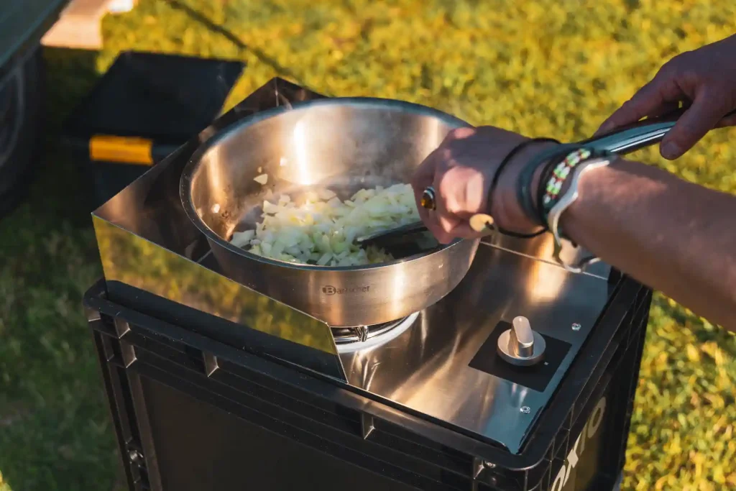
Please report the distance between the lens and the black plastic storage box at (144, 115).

192.9 centimeters

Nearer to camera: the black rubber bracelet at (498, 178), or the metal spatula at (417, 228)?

The black rubber bracelet

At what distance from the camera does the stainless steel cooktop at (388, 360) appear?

116.7 centimeters

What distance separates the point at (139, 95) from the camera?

198.5 centimeters

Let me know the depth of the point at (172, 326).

116.5 centimeters

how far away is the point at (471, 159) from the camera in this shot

103.3 centimeters

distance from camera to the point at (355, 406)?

108.8 centimeters

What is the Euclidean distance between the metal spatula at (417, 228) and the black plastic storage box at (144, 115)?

86.4 centimeters

